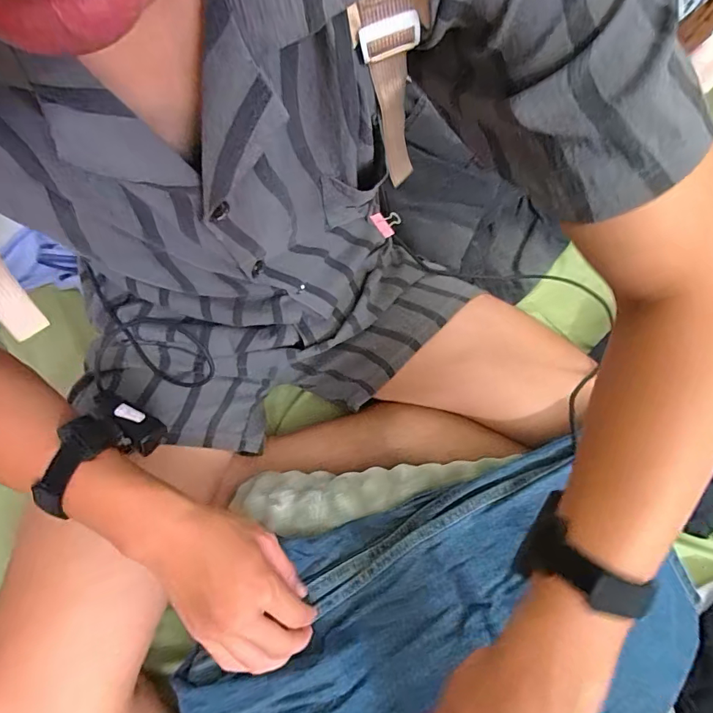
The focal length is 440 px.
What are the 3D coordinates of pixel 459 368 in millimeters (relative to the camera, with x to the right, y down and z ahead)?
(122, 14, 522)

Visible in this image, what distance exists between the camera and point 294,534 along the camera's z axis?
462 millimetres

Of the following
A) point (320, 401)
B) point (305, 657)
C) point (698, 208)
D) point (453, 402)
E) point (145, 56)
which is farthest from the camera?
point (320, 401)

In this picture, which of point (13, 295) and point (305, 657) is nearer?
point (13, 295)

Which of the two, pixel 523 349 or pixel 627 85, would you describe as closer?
pixel 627 85

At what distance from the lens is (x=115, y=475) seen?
360mm

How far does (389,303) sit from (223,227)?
0.950ft

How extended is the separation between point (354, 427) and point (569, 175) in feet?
1.32

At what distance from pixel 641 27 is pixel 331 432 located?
490mm

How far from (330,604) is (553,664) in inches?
9.08

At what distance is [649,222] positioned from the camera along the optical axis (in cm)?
27.3

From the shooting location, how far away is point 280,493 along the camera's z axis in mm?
495

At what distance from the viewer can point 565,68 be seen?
0.704ft

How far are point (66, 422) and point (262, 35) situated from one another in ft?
1.12

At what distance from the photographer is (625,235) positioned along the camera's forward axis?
0.927 feet

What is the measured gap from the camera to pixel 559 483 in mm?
432

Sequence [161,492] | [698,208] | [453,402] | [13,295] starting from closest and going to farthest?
[698,208], [13,295], [161,492], [453,402]

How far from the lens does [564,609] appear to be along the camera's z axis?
25.9 cm

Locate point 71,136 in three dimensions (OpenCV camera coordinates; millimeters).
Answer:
(-134, -104, 209)

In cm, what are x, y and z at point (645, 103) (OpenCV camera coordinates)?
(14.4, -12.6, 21.9)

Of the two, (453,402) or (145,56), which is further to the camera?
(453,402)

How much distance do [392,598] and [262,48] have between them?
0.46 metres

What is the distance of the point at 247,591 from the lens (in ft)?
1.12
